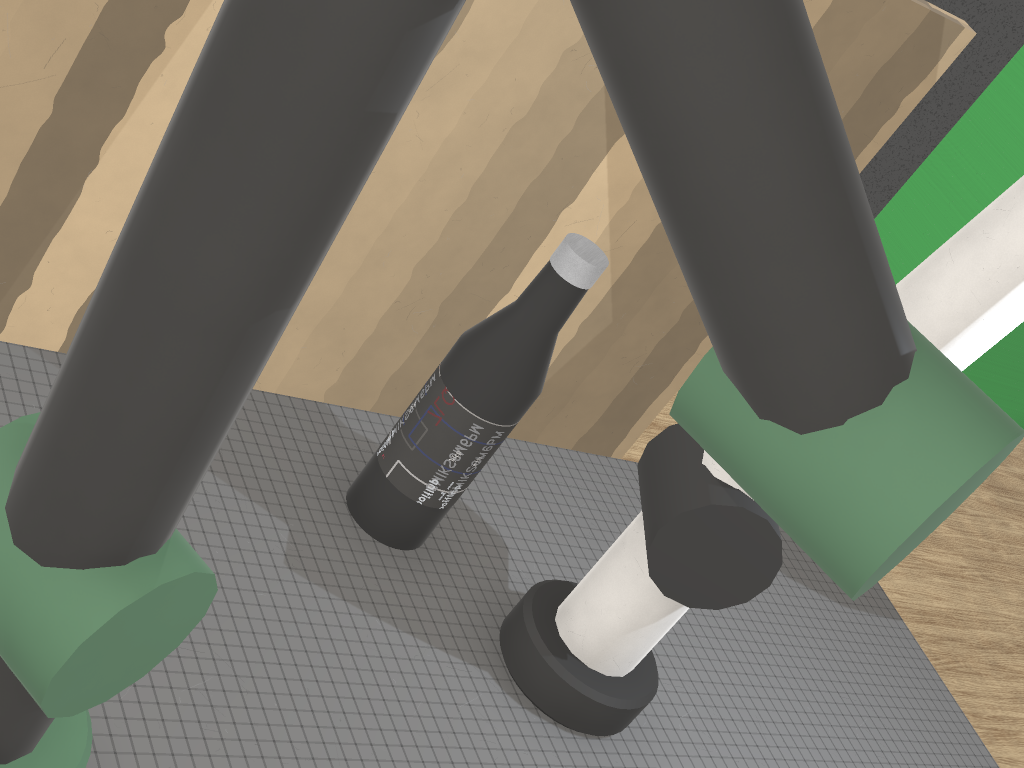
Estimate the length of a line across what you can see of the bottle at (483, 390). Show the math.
Real span ≈ 5.8 cm
Edges: (443, 359), (520, 419)
Span in pixels = sqrt((520 - 443)^2 + (419 - 359)^2) = 98 px
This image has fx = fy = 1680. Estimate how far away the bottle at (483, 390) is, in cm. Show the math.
Depth = focal length * real span / span in pixels = 1680 * 5.8 / 98 = 99.4 cm
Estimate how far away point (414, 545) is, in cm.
106.6
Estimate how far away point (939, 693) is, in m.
1.326
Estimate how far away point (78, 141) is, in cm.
117.3
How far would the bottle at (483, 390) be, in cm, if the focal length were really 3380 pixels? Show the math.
Depth = focal length * real span / span in pixels = 3380 * 5.8 / 98 = 200.0 cm
